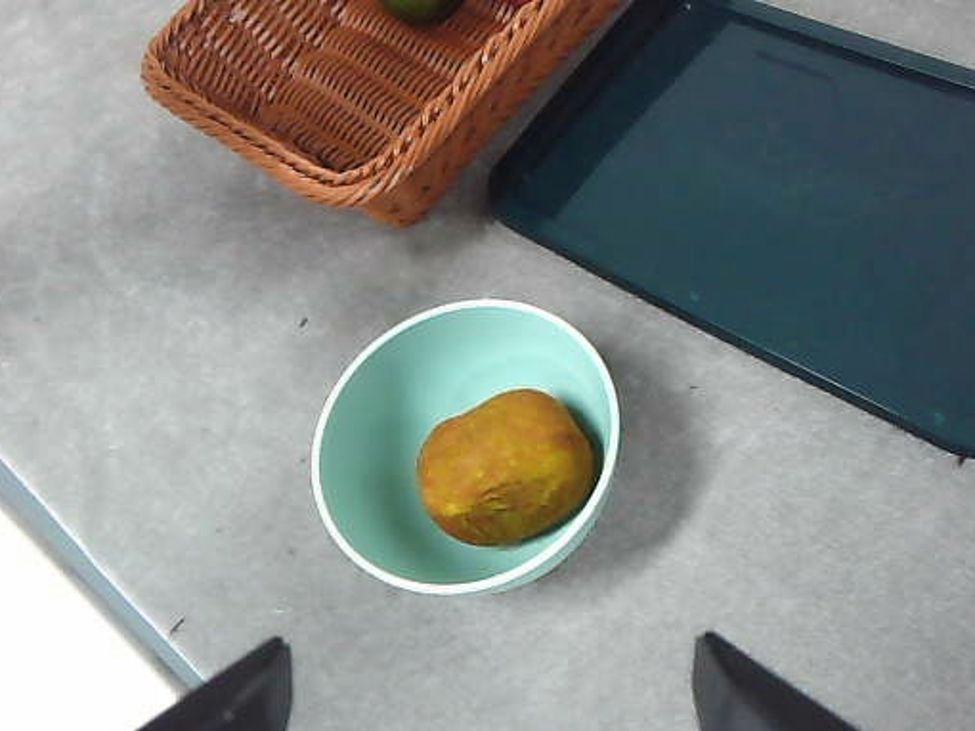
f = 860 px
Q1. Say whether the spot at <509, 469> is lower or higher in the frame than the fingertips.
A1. In the frame, the spot at <509, 469> appears higher than the fingertips.

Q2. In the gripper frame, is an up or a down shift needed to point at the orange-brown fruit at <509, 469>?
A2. In gripper coordinates, pointing straight at the orange-brown fruit at <509, 469> requires the gripper to move down.

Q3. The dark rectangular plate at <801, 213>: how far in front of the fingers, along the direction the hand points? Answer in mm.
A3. The dark rectangular plate at <801, 213> is 287 millimetres ahead.

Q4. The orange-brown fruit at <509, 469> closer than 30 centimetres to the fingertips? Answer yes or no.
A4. Yes

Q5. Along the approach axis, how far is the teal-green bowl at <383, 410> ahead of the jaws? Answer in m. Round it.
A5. Estimated 0.25 metres.

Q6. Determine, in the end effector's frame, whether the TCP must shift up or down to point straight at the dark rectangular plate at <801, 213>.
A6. In the gripper frame, the vertical direction toward the dark rectangular plate at <801, 213> is up.

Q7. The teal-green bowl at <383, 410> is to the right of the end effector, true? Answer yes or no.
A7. No

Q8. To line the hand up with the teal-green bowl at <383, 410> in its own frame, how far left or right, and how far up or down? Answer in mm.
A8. To line the gripper up with the teal-green bowl at <383, 410> in its own frame, it should move 47 millimetres left and 42 millimetres down.

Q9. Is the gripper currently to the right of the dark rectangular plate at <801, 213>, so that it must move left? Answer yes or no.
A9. No

